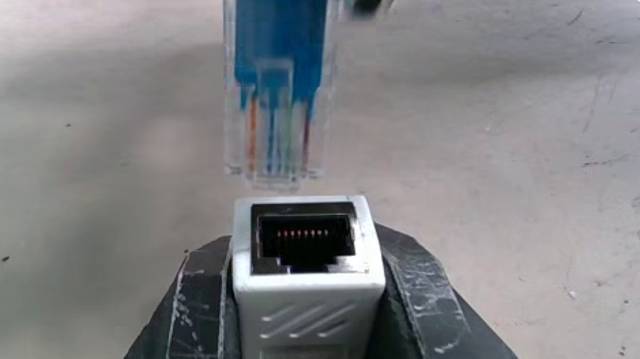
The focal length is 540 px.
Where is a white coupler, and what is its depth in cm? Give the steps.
Position in the image: (302, 313)
Endpoints: (235, 303), (380, 299)
Size in pixels = sqrt((380 - 235)^2 + (303 - 299)^2) = 145 px
Physical size ≈ 2.0 cm
Distance = focal length * physical size / size in pixels = 540 * 2.0 / 145 = 7.4 cm
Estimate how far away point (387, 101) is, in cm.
14.7
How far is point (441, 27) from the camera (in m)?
0.179
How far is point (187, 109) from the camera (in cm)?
14.7
